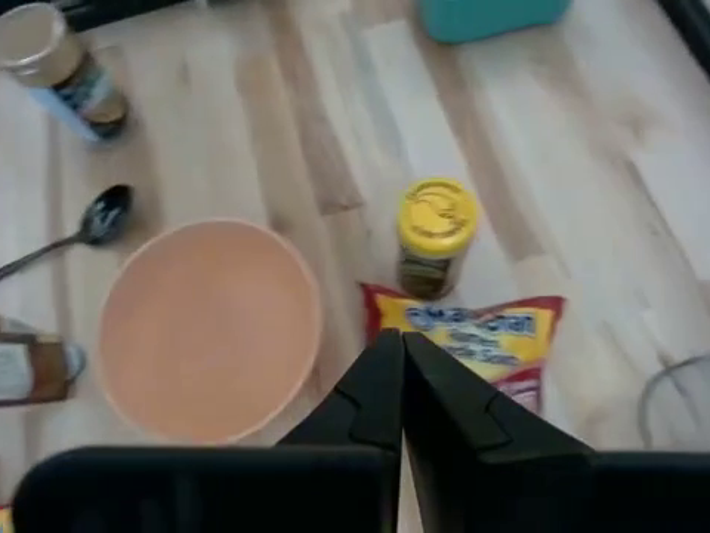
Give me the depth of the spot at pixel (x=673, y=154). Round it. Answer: Approximately 40 cm.
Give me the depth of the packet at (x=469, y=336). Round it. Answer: Approximately 30 cm.
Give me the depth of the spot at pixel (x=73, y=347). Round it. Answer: Approximately 38 cm.
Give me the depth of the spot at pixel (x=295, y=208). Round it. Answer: Approximately 41 cm.
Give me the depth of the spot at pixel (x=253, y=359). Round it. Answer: Approximately 36 cm.
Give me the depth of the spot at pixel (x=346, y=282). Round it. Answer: Approximately 39 cm.
